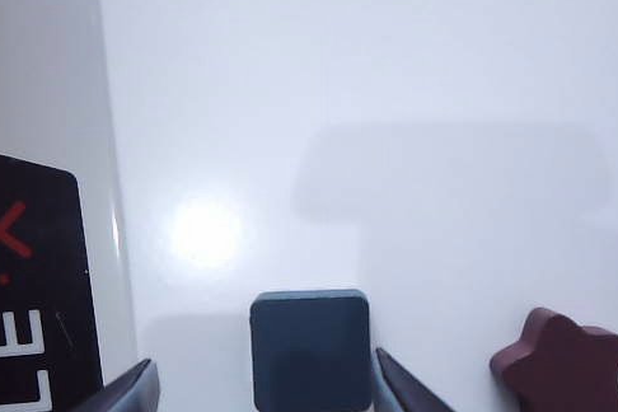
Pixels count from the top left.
**Question:** Distance between end-effector fingertips and the navy-grey cube?
**Answer:** Around 0.020 m.

**Question:** lateral offset of the brown star block from the gripper fingers?
**Answer:** Right: 0.077 m.

**Question:** Estimate how much forward motion is left before the fingertips come level with the brown star block.
**Answer:** Around 0.011 m.

